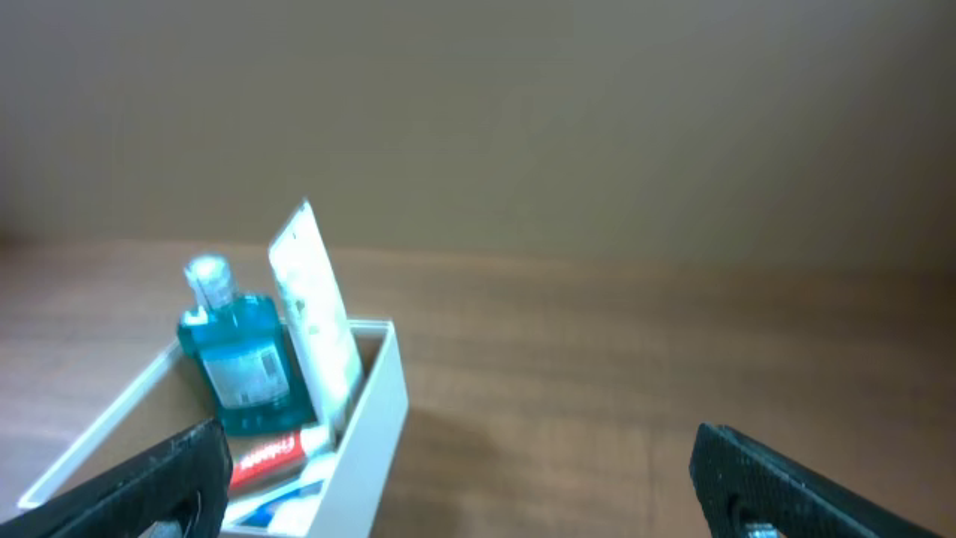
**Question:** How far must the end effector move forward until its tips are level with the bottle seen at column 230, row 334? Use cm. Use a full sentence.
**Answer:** The remaining forward travel before the fingers are even with the bottle seen at column 230, row 334 is 25.5 cm.

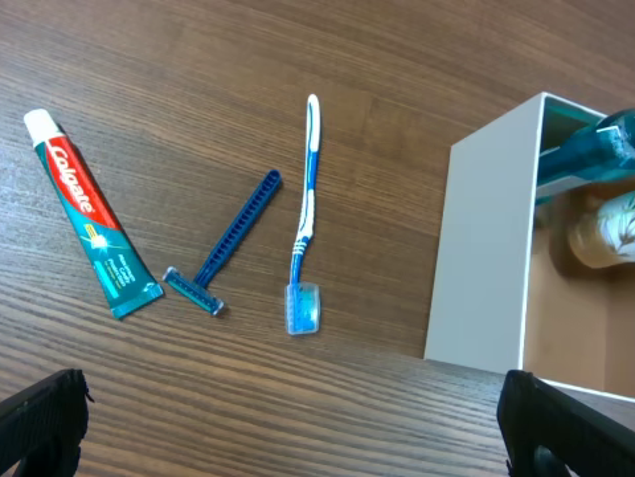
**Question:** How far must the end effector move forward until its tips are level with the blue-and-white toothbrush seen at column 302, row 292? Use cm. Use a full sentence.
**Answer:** The remaining forward travel before the fingers are even with the blue-and-white toothbrush seen at column 302, row 292 is 19.5 cm.

